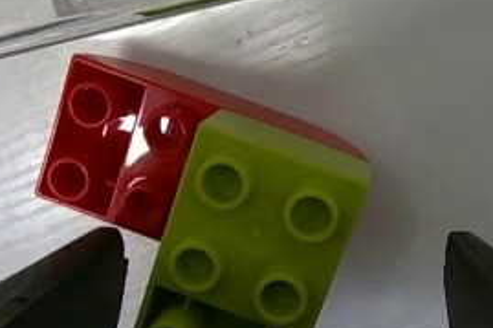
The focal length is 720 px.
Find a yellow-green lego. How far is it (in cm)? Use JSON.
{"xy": [266, 207], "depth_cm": 12.0}
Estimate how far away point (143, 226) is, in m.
0.14
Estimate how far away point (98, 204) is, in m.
0.15
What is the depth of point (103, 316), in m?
0.14
